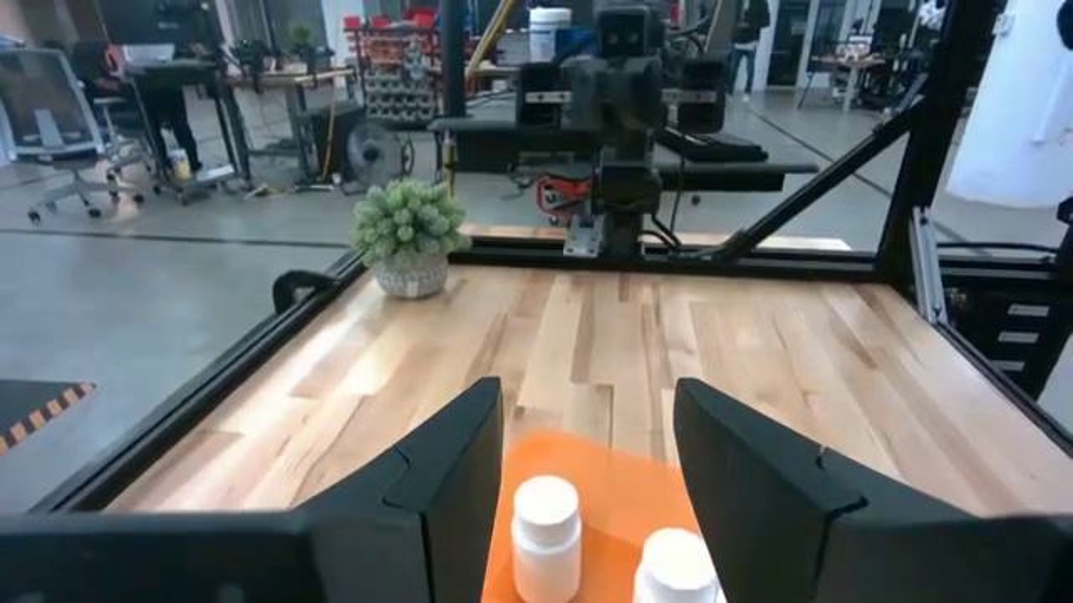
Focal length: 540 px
In reality, the white cap at 545,496 is 0.03 metres wide.
